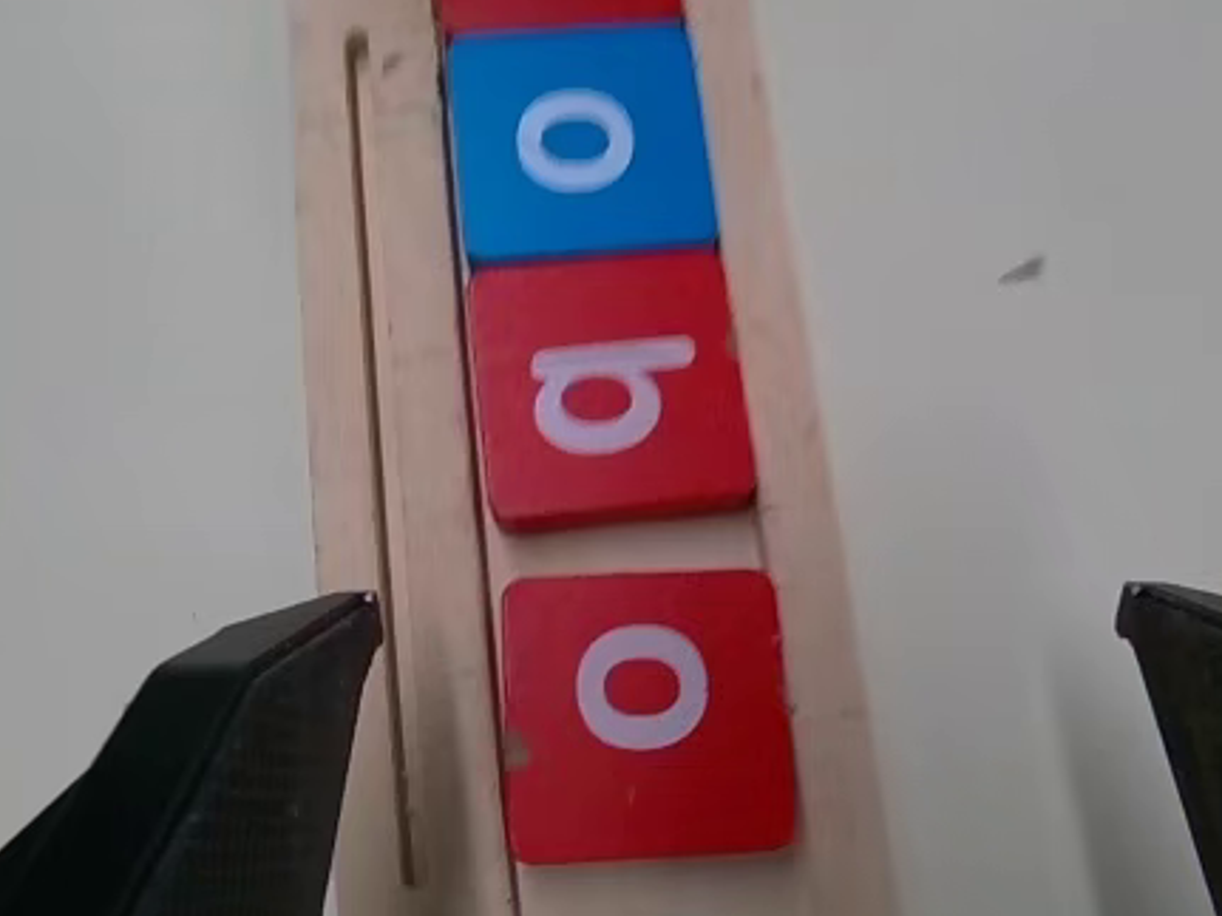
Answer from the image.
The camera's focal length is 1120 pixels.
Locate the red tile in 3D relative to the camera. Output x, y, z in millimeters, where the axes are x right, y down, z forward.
(3, 26, 121)
